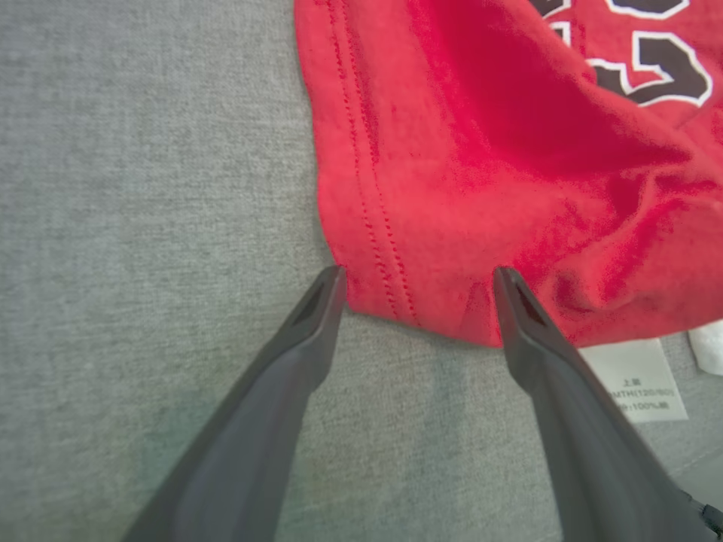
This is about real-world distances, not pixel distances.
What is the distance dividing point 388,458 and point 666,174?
148mm

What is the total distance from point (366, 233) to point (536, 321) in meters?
0.06

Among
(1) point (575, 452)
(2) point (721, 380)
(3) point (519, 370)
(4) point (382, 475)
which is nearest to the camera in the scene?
(1) point (575, 452)

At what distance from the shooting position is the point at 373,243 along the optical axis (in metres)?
0.12

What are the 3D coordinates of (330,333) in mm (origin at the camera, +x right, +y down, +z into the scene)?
(-7, 15, 92)

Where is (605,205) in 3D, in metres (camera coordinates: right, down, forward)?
(0.096, -0.026, 0.133)

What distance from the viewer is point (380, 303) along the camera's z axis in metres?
0.12

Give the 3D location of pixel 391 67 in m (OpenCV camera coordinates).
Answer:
(0.011, -0.072, 0.128)

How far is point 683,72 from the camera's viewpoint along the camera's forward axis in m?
0.15

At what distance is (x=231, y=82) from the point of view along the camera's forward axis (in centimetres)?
12.0

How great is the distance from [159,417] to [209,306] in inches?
1.17

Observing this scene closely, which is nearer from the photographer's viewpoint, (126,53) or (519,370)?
(519,370)

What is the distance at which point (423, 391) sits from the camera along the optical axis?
11.7 centimetres

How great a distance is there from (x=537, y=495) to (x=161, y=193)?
0.15m

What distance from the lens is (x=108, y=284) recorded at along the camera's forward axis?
0.333ft

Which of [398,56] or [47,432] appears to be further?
[398,56]

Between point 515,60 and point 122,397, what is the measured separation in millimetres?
159

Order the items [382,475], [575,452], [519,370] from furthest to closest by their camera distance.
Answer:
[382,475] > [519,370] > [575,452]

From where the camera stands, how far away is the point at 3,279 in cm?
9.6

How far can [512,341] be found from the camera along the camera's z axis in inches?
3.37

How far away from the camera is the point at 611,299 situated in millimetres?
124

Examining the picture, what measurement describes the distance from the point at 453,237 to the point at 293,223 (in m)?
0.05

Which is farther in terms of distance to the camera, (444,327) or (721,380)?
(721,380)
